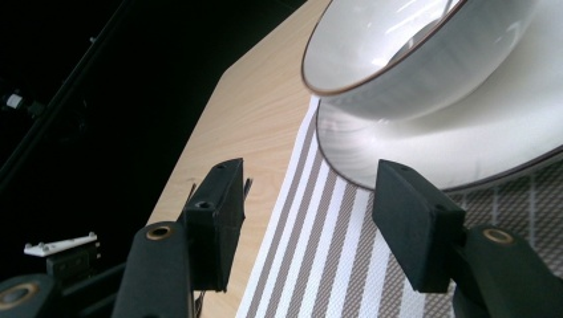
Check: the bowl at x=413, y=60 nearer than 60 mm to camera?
no

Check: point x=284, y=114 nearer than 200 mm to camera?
no

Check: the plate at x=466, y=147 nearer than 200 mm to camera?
yes

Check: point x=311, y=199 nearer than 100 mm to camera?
no

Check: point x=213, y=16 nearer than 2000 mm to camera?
yes

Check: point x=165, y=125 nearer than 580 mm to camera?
no

